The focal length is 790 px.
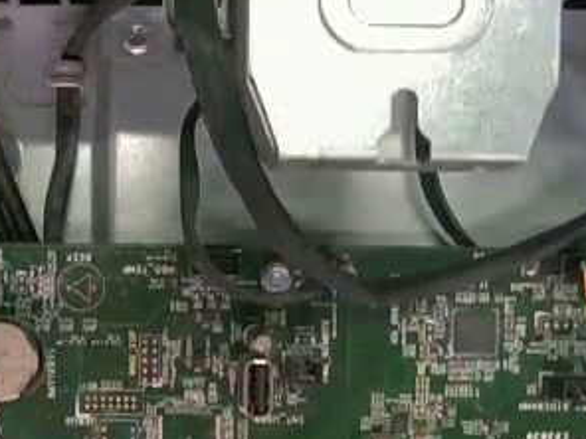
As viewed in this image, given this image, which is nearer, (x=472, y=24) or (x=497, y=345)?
(x=472, y=24)

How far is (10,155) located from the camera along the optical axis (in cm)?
21.4

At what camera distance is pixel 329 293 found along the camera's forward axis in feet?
0.688

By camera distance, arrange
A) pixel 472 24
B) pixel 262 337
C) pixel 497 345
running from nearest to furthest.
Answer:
pixel 472 24 < pixel 262 337 < pixel 497 345

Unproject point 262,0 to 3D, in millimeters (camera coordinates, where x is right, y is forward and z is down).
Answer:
(-5, 126, -33)

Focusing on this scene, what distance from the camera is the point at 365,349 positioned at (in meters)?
0.210

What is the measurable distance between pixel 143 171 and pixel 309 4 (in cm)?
10.3

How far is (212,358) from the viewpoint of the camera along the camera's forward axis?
8.01 inches

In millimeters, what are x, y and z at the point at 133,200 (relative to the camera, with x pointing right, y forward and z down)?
(-45, 217, -5)

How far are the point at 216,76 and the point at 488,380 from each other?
0.122 meters

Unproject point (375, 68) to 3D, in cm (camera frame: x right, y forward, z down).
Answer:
(1.2, 12.8, -2.3)

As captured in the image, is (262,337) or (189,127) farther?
(189,127)

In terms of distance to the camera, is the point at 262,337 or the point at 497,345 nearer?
the point at 262,337

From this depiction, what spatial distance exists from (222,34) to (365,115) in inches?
1.17

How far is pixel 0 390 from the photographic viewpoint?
18.8 centimetres

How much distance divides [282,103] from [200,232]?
9.6cm

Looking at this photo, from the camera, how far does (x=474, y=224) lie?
0.755 feet

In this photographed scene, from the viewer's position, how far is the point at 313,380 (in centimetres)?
20.7

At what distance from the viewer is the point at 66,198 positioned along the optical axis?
0.215m

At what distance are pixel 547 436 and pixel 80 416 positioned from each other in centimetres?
12.4

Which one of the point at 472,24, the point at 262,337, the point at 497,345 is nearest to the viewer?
the point at 472,24

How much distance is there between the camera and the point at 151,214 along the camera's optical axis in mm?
217

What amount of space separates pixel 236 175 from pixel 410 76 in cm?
3.3
